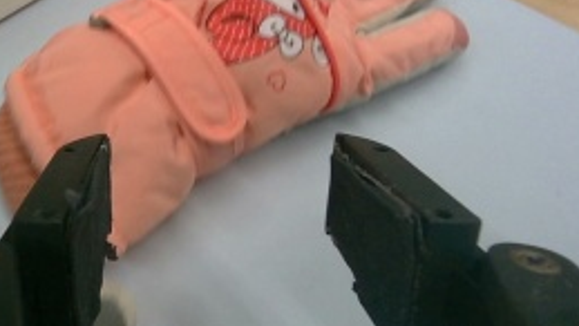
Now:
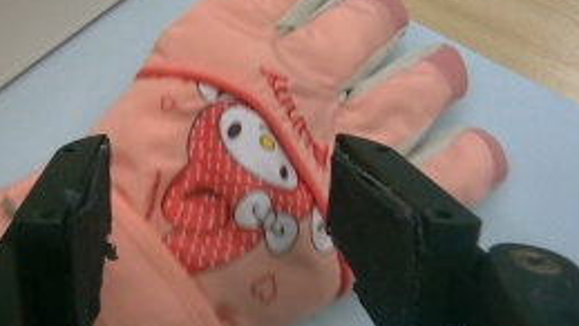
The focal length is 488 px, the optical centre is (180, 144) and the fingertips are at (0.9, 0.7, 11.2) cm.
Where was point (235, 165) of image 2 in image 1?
out of view
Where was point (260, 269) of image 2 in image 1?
[274, 66]
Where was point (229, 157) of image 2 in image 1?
out of view
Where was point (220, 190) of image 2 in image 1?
[248, 15]
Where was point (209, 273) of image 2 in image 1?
[238, 64]
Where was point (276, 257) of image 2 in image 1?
[286, 60]
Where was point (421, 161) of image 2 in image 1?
[400, 25]
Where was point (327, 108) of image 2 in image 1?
out of view
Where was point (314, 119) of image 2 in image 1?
out of view
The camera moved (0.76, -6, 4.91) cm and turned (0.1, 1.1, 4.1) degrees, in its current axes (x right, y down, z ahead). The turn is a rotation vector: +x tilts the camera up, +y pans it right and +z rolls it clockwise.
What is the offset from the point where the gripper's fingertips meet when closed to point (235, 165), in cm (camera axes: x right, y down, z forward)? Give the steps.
Match in image 1: out of view, so can't triangulate
Depth by eye ≈ 12.7 cm
Right of the camera = (x - centre x) × depth / focal length = (235 - 180) × 12.7 / 488 = 1.4 cm
Down from the camera = (y - centre y) × depth / focal length = (165 - 144) × 12.7 / 488 = 0.5 cm
Offset = (right, down, depth) - fingertips = (1.4, 0.5, 12.7) - (0.9, 0.7, 11.2) = (0.5, -0.2, 1.5) cm
Between the fingers? maybe
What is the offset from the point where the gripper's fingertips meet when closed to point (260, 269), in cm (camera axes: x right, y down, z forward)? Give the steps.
Match in image 1: (274, 66)
Lens distortion: small
Without the rotation = (274, 66) rotated by (-0.1, -1.1, -4.1) degrees = (259, 61)
Parallax in y = 61 - 269 = -208 px
Pixels from centre = 61 - 144 = -83 px
Depth = (focal length × move down - pixels from centre × move ahead) / parallax = (488 × (-6) - (-83) × 4.91) / (-208) = (-2928 - (-407.53)) / (-208) = -2520.47 / (-208) = 12.1 cm
Right of the camera = (x - centre x) × depth / focal length = (260 - 180) × 12.1 / 488 = 2.0 cm
Down from the camera = (y - centre y) × depth / focal length = (269 - 144) × 12.1 / 488 = 3.1 cm
Offset = (right, down, depth) - fingertips = (2.0, 3.1, 12.1) - (0.9, 0.7, 11.2) = (1.1, 2.4, 0.9) cm
Between the fingers? no
